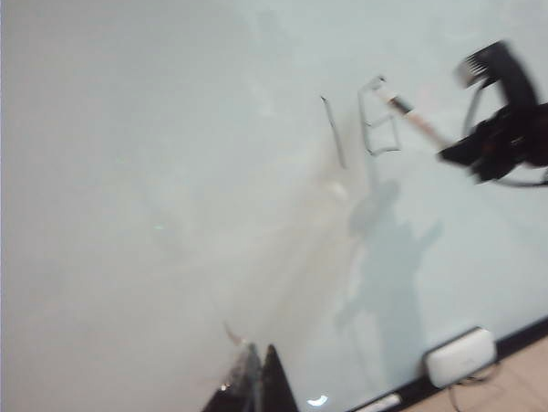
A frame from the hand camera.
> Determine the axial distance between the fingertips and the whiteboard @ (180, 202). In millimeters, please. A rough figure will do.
379 millimeters
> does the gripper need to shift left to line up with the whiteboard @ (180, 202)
yep
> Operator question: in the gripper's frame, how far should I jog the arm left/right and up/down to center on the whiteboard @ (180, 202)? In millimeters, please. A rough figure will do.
left by 142 millimeters, down by 179 millimeters
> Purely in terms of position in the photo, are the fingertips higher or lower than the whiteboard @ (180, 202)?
lower
